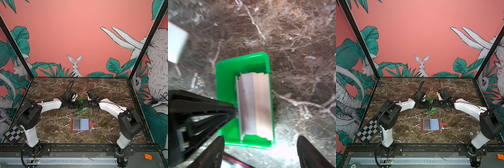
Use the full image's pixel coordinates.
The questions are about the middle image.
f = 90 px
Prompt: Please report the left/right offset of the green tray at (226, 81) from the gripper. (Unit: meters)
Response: 0.060 left

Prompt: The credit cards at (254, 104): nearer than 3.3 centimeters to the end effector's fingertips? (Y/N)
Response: N

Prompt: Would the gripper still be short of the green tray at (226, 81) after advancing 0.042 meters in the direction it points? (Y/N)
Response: Y

